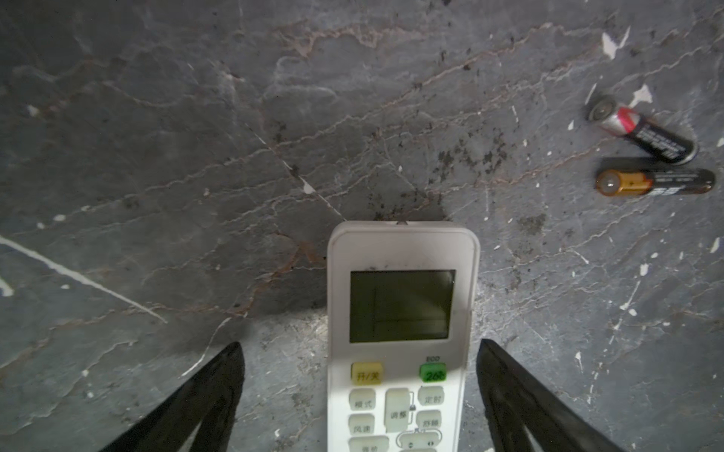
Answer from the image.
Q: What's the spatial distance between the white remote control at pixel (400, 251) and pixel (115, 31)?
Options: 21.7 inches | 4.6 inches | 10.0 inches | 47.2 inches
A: 4.6 inches
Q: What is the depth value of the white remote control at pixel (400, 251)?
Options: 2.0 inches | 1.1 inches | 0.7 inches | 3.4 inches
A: 3.4 inches
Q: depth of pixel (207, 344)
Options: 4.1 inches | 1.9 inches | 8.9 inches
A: 4.1 inches
